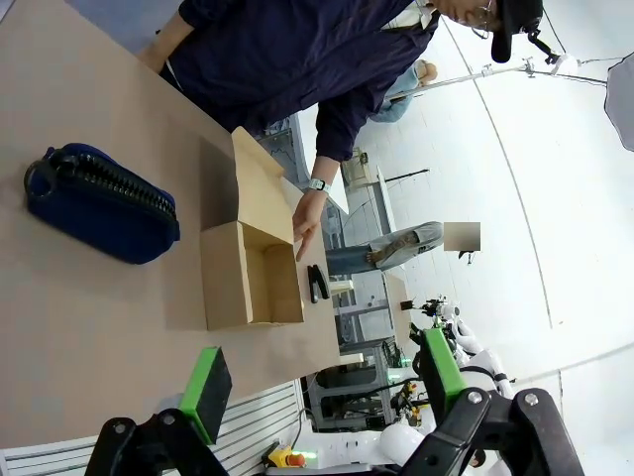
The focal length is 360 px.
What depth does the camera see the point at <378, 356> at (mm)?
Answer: around 2535 mm
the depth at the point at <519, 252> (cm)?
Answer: around 379.4 cm
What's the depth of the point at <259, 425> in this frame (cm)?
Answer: around 87.7 cm
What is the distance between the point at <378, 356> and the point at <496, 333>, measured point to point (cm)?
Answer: around 199.7 cm
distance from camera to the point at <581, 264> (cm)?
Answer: around 341.8 cm
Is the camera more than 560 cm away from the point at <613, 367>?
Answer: no
